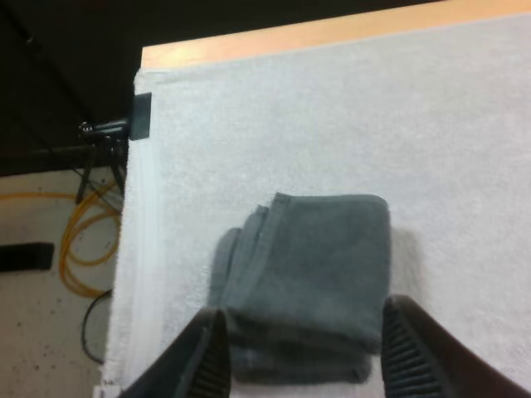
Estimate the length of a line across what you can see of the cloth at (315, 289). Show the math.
Physical span: about 16.9 cm
Edges: (211, 288), (387, 290)
Span in pixels = sqrt((387 - 211)^2 + (290 - 288)^2) = 176 px
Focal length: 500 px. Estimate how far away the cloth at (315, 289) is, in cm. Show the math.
Depth = focal length * physical span / span in pixels = 500 * 16.9 / 176 = 48.0 cm
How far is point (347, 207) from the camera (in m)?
0.49
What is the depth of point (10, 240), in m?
1.46
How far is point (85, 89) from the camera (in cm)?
106.8
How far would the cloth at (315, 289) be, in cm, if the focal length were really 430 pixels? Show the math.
Depth = focal length * physical span / span in pixels = 430 * 16.9 / 176 = 41.3 cm
